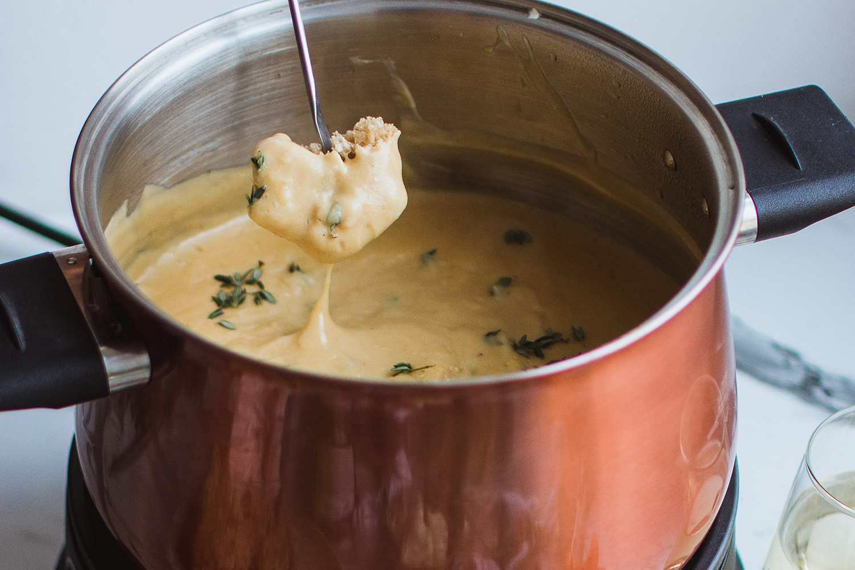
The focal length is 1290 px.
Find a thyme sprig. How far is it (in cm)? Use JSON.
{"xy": [239, 292], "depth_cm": 36.1}
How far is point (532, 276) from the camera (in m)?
0.37
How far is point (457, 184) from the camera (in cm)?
39.3
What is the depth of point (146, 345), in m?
0.26
